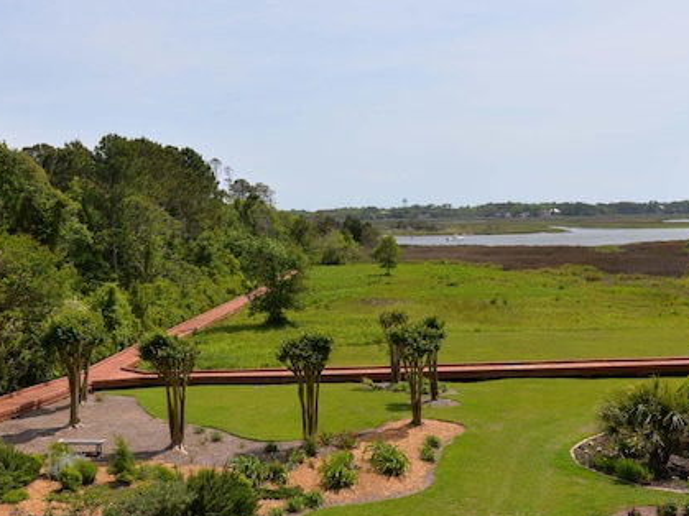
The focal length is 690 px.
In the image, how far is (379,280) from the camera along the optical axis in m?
61.0

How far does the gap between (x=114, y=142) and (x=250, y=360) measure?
1890 centimetres

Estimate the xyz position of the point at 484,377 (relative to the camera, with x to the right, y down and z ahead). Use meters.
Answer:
(4.38, 3.74, 21.92)

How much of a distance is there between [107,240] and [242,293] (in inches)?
676

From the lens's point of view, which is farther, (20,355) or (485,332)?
(485,332)

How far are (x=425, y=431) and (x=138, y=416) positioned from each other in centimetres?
775

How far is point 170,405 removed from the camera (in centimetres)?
1527

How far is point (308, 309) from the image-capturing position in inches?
1731

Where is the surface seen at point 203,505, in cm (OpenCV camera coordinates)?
(-222, 388, 1077)

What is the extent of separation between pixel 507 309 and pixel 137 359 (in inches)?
863

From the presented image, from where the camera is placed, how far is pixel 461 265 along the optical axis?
2981 inches

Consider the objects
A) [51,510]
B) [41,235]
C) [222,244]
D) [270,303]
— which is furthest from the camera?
[222,244]

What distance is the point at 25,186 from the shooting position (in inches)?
1005

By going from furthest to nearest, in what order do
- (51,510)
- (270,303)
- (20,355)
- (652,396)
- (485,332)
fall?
(270,303) → (485,332) → (20,355) → (652,396) → (51,510)

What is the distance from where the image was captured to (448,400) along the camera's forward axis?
19.4 meters

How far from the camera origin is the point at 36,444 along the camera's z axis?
15.7 m

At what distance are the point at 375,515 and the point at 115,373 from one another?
15.1m

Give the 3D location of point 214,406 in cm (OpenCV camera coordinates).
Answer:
(-359, 411, 1899)

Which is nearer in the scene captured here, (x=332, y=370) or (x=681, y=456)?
(x=681, y=456)

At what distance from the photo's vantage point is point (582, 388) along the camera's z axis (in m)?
20.0

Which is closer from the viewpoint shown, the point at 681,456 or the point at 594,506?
the point at 594,506

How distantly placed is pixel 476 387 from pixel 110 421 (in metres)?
10.5

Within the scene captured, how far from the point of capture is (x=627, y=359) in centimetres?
2323
